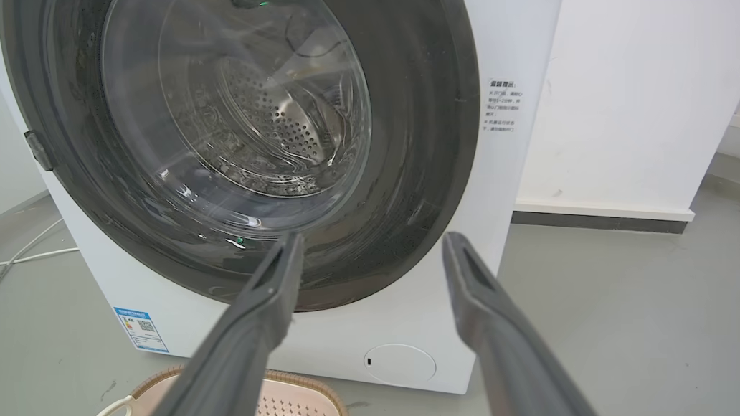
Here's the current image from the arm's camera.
Q1. distance the surface at (82, 168) and the surface at (667, 288)
Use a full sentence.
A1. The real-world distance between the surface at (82, 168) and the surface at (667, 288) is approximately 1.164 m.

Q2. Calculate the distance from the surface at (581, 210) to the surface at (389, 65). Use a full sentence.
A2. The straight-line distance between the surface at (581, 210) and the surface at (389, 65) is 0.950 m.

Q3. In this picture, how far from the camera is the surface at (82, 168)? Use a full sentence.
A3. Judging by eye, the surface at (82, 168) is 0.415 m from the camera.

